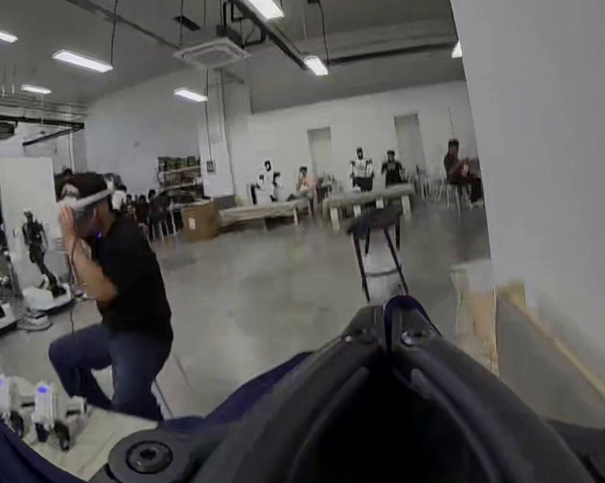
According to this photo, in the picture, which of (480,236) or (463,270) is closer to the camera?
(463,270)

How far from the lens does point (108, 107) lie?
32.820 feet

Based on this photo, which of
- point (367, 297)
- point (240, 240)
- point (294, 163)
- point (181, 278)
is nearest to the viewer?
point (367, 297)

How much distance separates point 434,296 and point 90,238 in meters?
2.43

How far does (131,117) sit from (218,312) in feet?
29.99

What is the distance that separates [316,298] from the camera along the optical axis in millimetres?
3279

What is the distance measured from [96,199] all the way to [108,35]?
8.44 metres

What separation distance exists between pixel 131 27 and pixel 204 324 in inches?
216.61

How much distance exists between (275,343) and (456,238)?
9.642ft

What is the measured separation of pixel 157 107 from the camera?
9690 millimetres

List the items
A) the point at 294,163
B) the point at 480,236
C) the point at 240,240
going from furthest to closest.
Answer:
the point at 294,163, the point at 240,240, the point at 480,236

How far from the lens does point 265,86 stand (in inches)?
331.94

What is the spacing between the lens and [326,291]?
342.0 cm

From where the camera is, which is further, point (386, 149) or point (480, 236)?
point (386, 149)

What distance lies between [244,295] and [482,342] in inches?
98.66

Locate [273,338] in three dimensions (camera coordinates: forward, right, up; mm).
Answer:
(2637, -239, -736)

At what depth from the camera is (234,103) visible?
869.3 centimetres

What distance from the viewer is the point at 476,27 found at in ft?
2.43

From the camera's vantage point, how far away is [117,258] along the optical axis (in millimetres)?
1325

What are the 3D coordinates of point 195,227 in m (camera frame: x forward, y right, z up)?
(7.787, -2.431, 0.243)

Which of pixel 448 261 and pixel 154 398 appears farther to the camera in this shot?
pixel 448 261

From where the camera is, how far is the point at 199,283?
448.5cm

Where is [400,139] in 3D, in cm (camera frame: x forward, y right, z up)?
(801.1, 236.0, 247.3)
